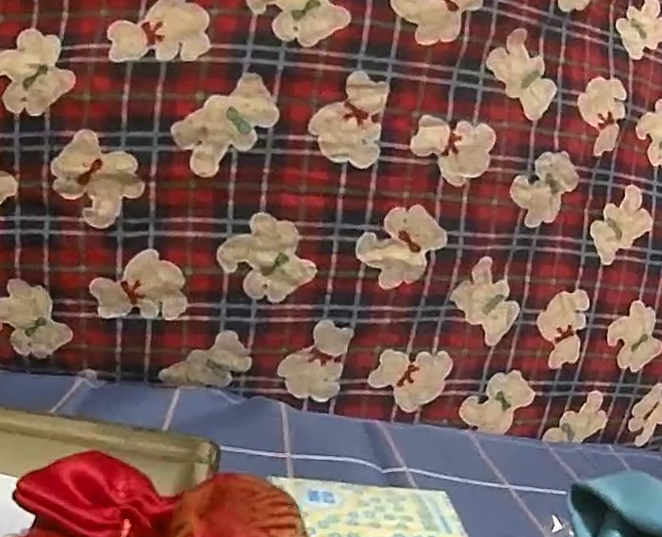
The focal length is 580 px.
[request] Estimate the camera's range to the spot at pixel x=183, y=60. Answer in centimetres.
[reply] approx. 40.5 centimetres
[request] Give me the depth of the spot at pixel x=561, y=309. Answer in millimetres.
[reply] approx. 528 millimetres
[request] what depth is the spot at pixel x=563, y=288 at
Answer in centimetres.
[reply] approx. 52.5 centimetres
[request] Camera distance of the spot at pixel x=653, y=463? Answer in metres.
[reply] approx. 0.533 metres
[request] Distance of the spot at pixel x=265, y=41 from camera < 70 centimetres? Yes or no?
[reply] yes
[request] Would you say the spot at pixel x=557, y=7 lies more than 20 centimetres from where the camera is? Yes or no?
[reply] yes
